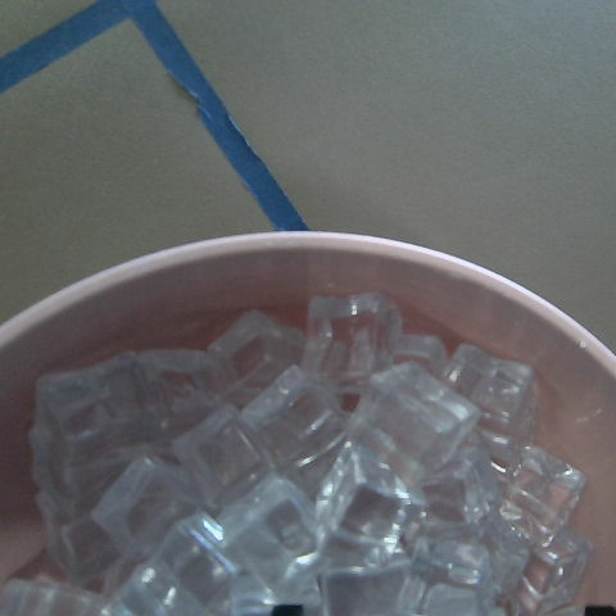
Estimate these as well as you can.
the ice at (413, 422) width estimate - 2.8 centimetres.
